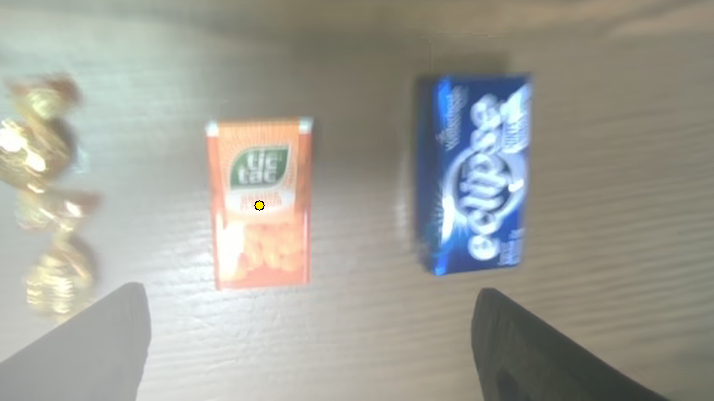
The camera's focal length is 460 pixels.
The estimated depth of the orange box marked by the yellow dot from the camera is 16.6 centimetres.
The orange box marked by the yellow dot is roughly 3.6 centimetres across.
